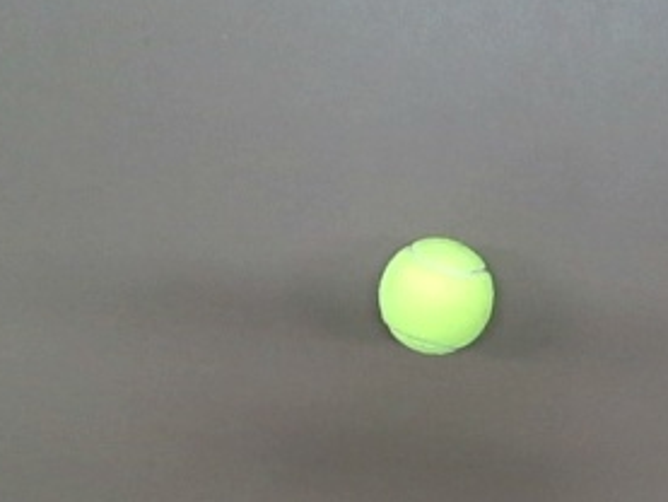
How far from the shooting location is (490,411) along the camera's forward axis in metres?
0.57

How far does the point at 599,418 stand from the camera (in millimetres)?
565

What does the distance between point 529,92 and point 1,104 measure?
31.2 centimetres

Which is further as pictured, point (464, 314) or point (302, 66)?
point (302, 66)

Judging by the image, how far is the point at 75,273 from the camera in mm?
596

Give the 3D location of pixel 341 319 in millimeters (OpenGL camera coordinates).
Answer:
(5, -43, -578)

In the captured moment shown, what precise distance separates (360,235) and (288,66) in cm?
10.6

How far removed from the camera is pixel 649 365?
556 mm

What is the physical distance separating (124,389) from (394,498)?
0.607 feet

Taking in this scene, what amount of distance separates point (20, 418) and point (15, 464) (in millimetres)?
32

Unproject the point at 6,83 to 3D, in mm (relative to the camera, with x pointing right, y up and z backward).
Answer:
(-191, 97, -583)

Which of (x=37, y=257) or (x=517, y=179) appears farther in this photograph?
(x=37, y=257)

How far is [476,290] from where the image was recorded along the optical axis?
514 mm

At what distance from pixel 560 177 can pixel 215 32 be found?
21.7 cm

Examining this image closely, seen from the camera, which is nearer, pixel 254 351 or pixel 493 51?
pixel 493 51

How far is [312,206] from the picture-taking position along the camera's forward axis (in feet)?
1.87

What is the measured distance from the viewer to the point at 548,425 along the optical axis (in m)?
0.57

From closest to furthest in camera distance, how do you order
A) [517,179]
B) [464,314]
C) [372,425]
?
[464,314], [517,179], [372,425]

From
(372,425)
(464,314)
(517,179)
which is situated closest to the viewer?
(464,314)

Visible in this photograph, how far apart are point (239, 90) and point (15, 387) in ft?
0.78

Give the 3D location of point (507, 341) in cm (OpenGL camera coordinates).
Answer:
(10.7, -5.6, -56.6)

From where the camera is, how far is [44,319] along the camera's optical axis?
604 millimetres

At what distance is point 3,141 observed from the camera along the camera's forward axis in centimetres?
58.9
